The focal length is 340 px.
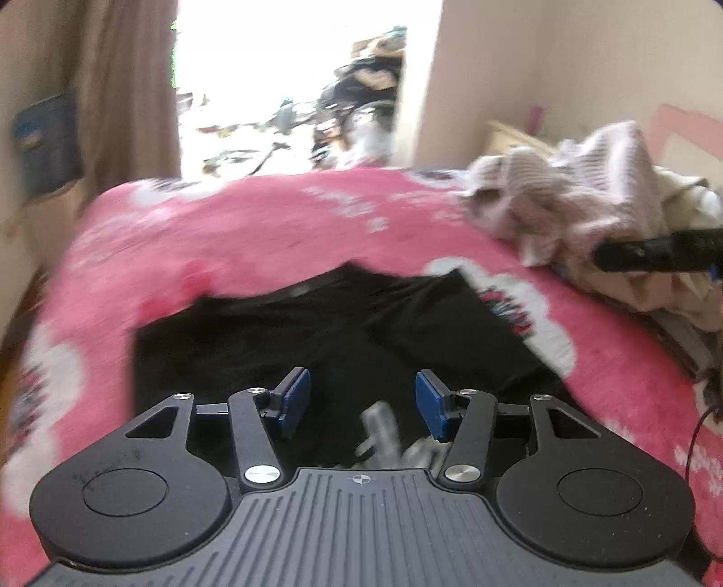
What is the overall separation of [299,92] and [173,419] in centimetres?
275.2

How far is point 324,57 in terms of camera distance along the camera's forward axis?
2276 mm

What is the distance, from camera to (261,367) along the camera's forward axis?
298 mm

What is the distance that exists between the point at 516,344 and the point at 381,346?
0.502ft

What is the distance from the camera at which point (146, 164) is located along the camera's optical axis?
119.5 cm

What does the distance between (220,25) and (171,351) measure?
3.01 m

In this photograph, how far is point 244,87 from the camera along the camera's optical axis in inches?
86.82

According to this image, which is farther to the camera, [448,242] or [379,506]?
[448,242]

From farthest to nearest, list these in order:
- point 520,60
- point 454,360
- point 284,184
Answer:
point 520,60 → point 284,184 → point 454,360

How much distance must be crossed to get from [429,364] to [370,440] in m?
0.10

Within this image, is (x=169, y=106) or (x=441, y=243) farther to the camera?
(x=169, y=106)

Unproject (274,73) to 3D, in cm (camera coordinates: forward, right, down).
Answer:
(225.4, -72.0, -181.9)

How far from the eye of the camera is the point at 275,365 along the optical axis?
303 mm

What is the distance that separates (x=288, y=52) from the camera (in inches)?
90.13

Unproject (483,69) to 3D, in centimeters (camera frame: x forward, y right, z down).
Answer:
(144.7, 64.7, -123.5)

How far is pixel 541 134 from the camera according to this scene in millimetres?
1472

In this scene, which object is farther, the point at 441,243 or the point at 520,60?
the point at 520,60

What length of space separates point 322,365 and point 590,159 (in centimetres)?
62.3

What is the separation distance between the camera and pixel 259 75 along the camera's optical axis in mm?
2230

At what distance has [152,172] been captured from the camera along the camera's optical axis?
123.2 cm

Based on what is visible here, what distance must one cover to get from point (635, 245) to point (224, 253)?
1.952 ft

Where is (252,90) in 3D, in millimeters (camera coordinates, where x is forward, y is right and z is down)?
(2228, -880, -1650)

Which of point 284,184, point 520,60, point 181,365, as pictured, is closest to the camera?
point 181,365
